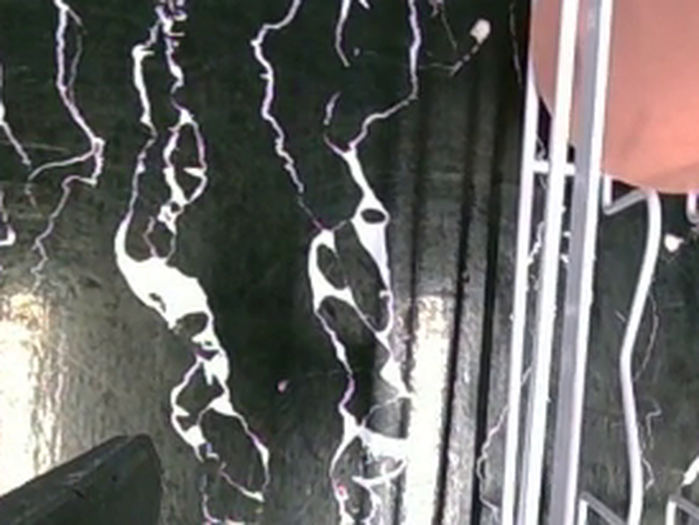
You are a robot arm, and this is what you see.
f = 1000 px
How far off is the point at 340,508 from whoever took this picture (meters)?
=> 0.298 meters
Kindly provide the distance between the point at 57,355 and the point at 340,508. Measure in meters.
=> 0.093 meters
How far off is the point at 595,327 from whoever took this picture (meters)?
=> 0.309 meters
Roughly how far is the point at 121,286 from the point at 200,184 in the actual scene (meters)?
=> 0.037 meters
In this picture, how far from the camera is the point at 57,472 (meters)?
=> 0.126 meters
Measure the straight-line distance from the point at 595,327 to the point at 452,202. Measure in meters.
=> 0.060 meters
